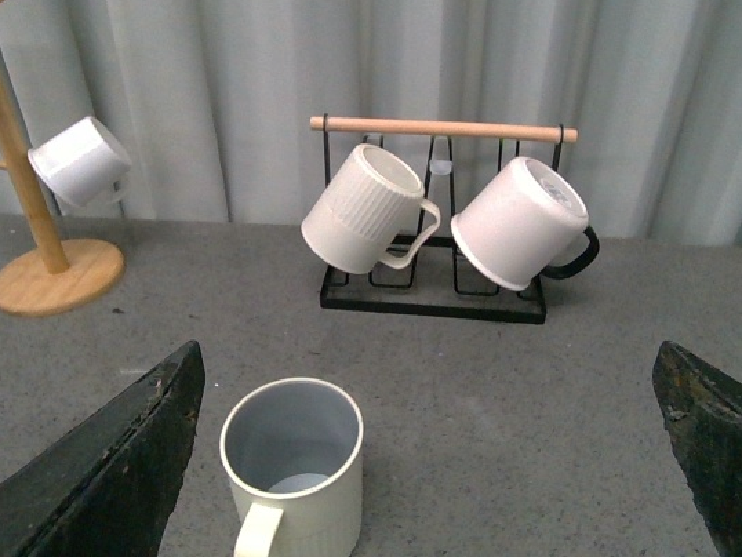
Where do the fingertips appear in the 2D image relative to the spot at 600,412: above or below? above
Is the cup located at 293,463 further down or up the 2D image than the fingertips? down
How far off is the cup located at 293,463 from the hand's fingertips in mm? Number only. 327
